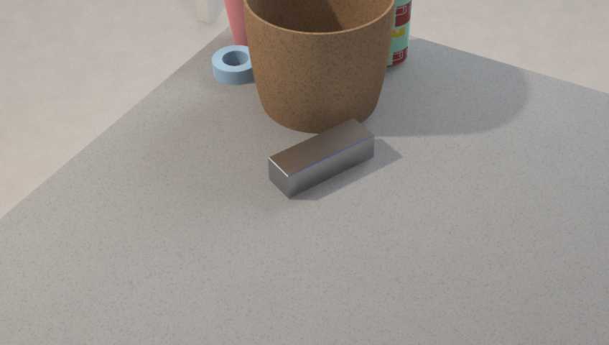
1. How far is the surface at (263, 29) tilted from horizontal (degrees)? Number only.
90
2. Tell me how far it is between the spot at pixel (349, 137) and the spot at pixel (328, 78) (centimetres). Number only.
6.4
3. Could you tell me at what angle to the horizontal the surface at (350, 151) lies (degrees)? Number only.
89
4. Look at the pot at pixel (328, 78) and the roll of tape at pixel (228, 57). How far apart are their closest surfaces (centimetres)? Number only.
1.2
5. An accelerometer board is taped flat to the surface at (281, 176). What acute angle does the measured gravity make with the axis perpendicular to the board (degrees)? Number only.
89
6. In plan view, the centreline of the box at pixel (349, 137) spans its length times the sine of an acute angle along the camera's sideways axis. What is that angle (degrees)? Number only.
56
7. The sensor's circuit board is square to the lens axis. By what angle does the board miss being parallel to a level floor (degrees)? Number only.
48
